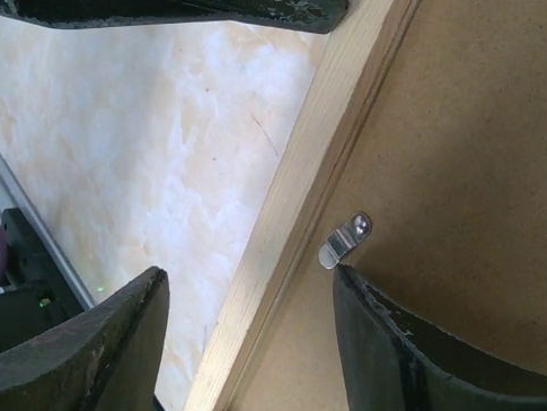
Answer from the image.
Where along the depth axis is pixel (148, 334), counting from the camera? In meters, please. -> 0.119 m
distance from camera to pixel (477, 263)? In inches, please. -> 4.9 in
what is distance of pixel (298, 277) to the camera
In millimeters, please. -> 167 mm
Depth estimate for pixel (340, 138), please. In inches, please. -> 5.5 in
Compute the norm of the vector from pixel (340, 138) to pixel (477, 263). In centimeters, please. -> 5.0 cm
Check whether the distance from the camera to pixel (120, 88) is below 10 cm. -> No
